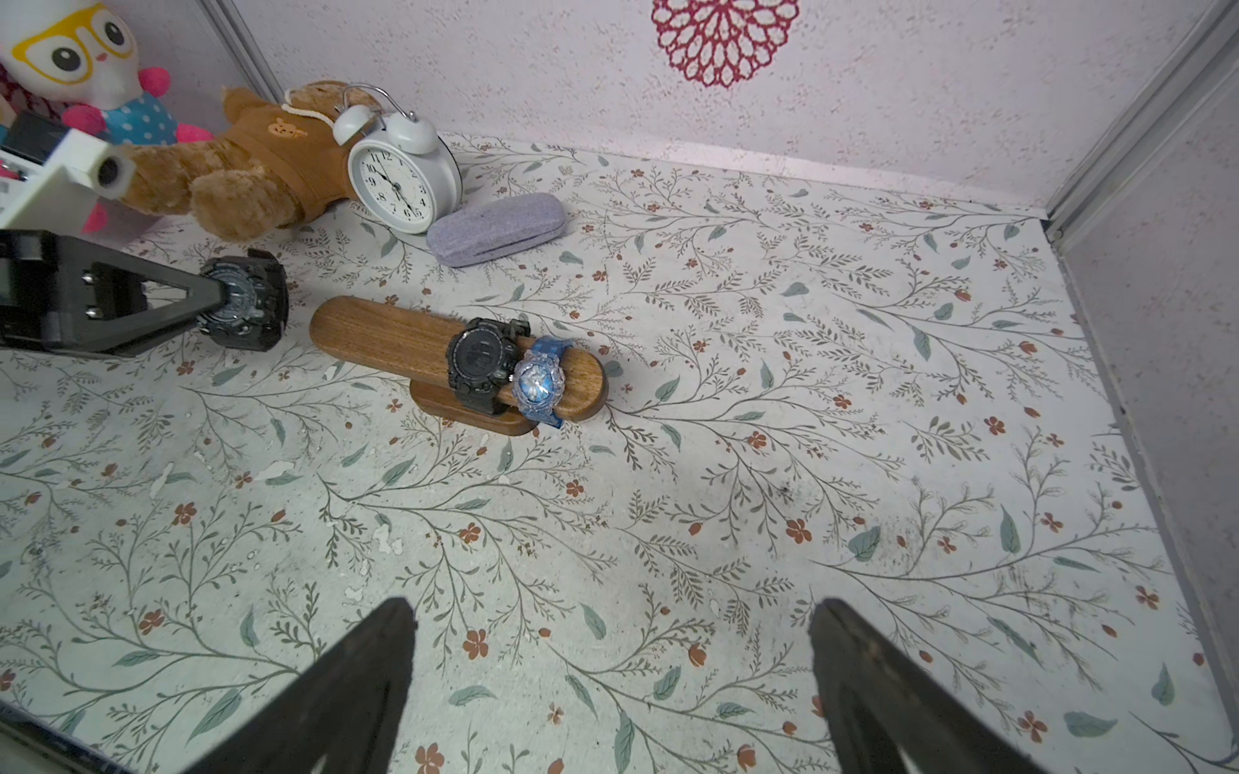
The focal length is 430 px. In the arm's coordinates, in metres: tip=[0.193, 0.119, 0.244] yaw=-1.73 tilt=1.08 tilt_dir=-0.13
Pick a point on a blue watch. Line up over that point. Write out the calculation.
Blue watch: pixel (539, 372)
Going straight down, the gripper lands at: (636, 680)
Error right in the picture ≈ -0.064 m
Error up in the picture ≈ 0.166 m
Picture right, in the arm's axes = (cos(yaw), sin(yaw)) = (cos(-1.73), sin(-1.73)) = (-0.159, -0.987)
Picture up, in the arm's axes = (-sin(yaw), cos(yaw)) = (0.987, -0.159)
Move = error right * picture right + error up * picture up = -0.064 * (-0.159, -0.987) + 0.166 * (0.987, -0.159) = (0.174, 0.037) m
Goal = tip + move = (0.193, 0.119) + (0.174, 0.037) = (0.367, 0.156) m
Length of the move = sqrt(0.174^2 + 0.037^2) = 0.178 m
Lined up to begin with (within 0.02 m)? 0.178 >= 0.02, so no
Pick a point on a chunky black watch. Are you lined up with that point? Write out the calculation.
Chunky black watch: pixel (484, 353)
Going straight down, the gripper lands at: (636, 680)
Error right in the picture ≈ -0.108 m
Error up in the picture ≈ 0.185 m
Picture right, in the arm's axes = (cos(yaw), sin(yaw)) = (cos(-1.73), sin(-1.73)) = (-0.159, -0.987)
Picture up, in the arm's axes = (-sin(yaw), cos(yaw)) = (0.987, -0.159)
Move = error right * picture right + error up * picture up = -0.108 * (-0.159, -0.987) + 0.185 * (0.987, -0.159) = (0.200, 0.077) m
Goal = tip + move = (0.193, 0.119) + (0.200, 0.077) = (0.393, 0.196) m
Length of the move = sqrt(0.200^2 + 0.077^2) = 0.214 m
Lined up (within 0.02 m)? 0.214 >= 0.02, so no
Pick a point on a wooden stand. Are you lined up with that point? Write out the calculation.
Wooden stand: pixel (393, 340)
Going straight down, the gripper lands at: (636, 680)
Error right in the picture ≈ -0.191 m
Error up in the picture ≈ 0.209 m
Picture right, in the arm's axes = (cos(yaw), sin(yaw)) = (cos(-1.73), sin(-1.73)) = (-0.159, -0.987)
Picture up, in the arm's axes = (-sin(yaw), cos(yaw)) = (0.987, -0.159)
Move = error right * picture right + error up * picture up = -0.191 * (-0.159, -0.987) + 0.209 * (0.987, -0.159) = (0.237, 0.155) m
Goal = tip + move = (0.193, 0.119) + (0.237, 0.155) = (0.430, 0.274) m
Length of the move = sqrt(0.237^2 + 0.155^2) = 0.283 m
Lined up (within 0.02 m)? 0.283 >= 0.02, so no
